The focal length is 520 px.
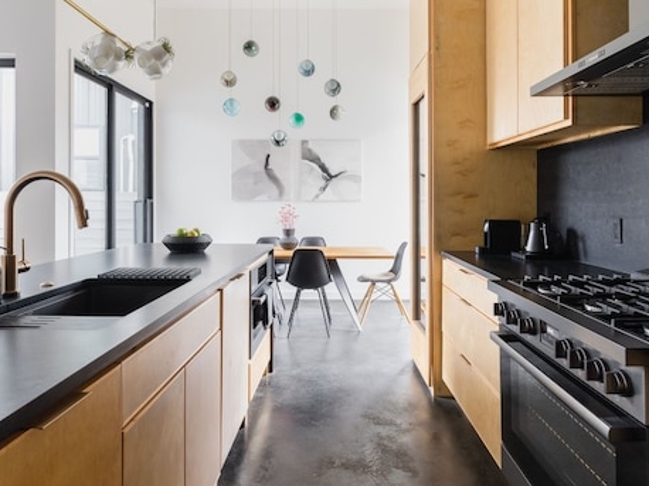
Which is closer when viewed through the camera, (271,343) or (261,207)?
(271,343)

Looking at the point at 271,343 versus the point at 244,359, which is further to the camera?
the point at 271,343

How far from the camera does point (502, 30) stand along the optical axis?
264 centimetres

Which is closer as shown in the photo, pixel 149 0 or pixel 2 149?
pixel 2 149

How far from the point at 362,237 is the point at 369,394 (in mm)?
3281

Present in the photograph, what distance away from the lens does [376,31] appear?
6184mm

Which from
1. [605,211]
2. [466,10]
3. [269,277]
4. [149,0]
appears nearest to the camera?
[605,211]

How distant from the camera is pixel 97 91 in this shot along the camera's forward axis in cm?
472

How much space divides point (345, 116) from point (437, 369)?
12.7ft

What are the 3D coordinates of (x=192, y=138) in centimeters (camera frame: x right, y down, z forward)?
(-163, -129, 623)

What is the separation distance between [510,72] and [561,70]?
2.42 feet

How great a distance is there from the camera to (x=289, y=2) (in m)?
5.96

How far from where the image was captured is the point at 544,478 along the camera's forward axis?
1586mm

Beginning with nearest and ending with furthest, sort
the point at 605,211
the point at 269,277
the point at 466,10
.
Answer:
1. the point at 605,211
2. the point at 466,10
3. the point at 269,277

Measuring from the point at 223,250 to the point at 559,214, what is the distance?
1926mm

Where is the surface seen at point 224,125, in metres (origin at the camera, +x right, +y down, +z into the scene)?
(-1.23, -1.45, 6.22)

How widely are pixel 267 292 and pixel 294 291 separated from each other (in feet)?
10.3

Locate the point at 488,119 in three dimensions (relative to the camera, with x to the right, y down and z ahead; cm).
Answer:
(93, -70, 292)

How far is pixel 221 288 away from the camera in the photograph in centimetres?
204

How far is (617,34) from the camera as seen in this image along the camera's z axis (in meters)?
1.96

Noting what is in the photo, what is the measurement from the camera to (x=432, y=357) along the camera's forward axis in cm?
309

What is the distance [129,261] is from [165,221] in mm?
4002

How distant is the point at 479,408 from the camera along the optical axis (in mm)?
2286
